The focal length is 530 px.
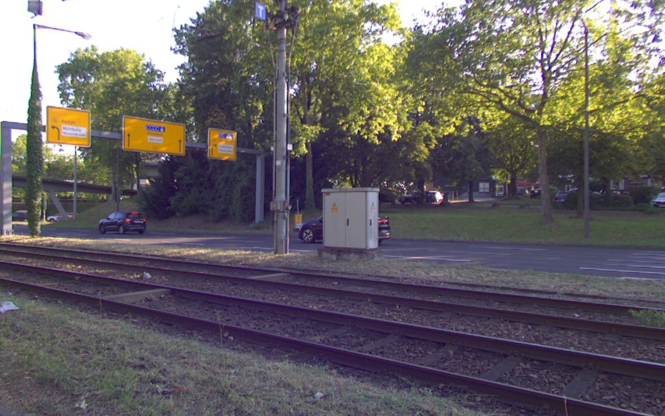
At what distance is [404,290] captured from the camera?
10333 mm

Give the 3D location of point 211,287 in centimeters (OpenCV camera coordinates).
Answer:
(-247, 156, 1062)

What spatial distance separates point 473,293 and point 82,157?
75726mm

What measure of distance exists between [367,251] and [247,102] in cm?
2870

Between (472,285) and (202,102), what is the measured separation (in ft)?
128

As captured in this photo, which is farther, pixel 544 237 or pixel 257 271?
pixel 544 237

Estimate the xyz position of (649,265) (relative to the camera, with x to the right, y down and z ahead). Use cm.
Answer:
(869, 153, 1585)

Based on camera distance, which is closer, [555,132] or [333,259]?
[333,259]

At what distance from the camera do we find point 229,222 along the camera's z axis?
43736 mm

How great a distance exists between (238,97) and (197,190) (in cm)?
1076

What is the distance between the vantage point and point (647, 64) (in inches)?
1114

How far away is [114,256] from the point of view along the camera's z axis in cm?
1694

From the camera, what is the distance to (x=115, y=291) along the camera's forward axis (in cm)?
957

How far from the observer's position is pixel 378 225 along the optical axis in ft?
44.1

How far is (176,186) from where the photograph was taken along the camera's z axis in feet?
160

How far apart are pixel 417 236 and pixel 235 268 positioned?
64.3 ft

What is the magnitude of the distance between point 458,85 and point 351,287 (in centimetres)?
2144

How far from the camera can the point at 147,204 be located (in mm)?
49967

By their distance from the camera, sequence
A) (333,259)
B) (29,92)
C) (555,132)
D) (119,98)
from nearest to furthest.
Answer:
(333,259) → (29,92) → (555,132) → (119,98)

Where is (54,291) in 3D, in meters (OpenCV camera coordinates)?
(-4.83, 1.43, 8.80)

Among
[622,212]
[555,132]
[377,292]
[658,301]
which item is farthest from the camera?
[622,212]

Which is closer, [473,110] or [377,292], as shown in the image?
[377,292]

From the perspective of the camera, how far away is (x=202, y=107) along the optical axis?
44631 millimetres
